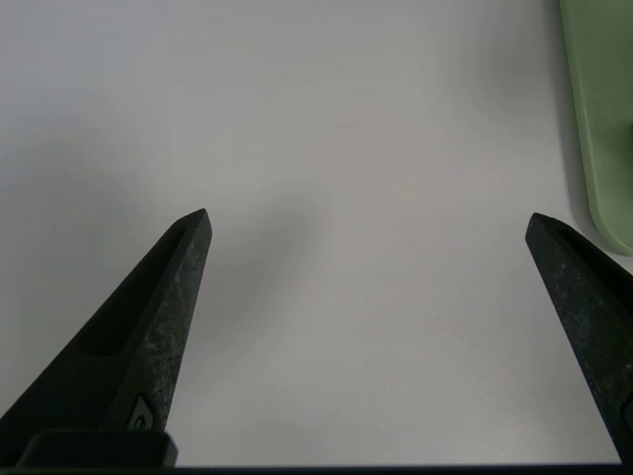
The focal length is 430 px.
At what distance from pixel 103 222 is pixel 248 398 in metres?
0.133

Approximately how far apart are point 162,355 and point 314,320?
16.3 centimetres

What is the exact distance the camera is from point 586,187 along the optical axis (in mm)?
259

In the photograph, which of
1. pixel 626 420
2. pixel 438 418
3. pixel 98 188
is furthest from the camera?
pixel 98 188

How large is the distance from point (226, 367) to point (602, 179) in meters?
0.257

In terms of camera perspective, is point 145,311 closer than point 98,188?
Yes

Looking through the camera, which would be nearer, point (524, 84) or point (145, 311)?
point (145, 311)

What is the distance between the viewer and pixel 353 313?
0.247m

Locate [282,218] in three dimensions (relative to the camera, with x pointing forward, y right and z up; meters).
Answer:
(0.257, -0.020, 0.012)

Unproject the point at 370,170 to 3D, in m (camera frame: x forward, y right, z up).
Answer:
(0.262, 0.034, 0.041)

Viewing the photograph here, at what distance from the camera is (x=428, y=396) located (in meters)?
0.238

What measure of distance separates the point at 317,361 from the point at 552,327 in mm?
141

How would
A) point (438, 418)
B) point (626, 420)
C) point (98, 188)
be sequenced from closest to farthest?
point (626, 420) → point (438, 418) → point (98, 188)

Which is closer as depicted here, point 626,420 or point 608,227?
point 626,420

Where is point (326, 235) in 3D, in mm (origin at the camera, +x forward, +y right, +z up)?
(255, 6, 1)

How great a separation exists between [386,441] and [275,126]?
197mm

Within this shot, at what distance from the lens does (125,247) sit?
254 millimetres

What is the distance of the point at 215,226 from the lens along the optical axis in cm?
25.6

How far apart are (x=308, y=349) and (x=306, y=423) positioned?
0.133ft

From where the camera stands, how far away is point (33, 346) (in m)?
0.243

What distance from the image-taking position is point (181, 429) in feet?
0.772

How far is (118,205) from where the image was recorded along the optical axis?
258 mm

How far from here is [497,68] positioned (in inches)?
10.83
